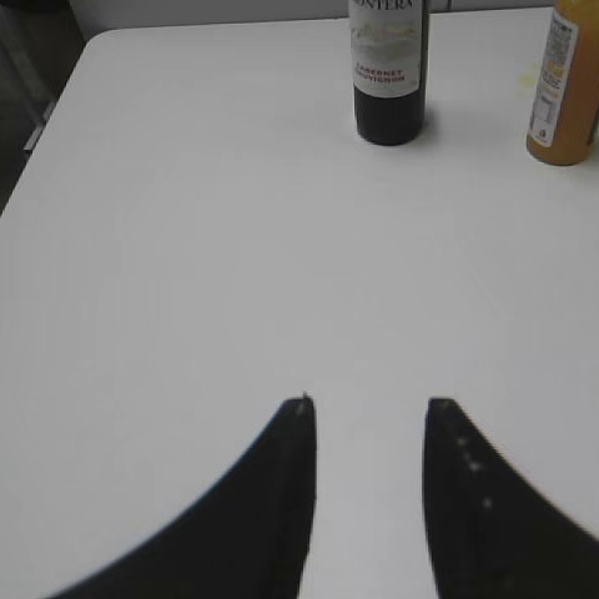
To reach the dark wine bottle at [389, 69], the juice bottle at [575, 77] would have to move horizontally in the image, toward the left.
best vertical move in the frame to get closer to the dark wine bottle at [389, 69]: up
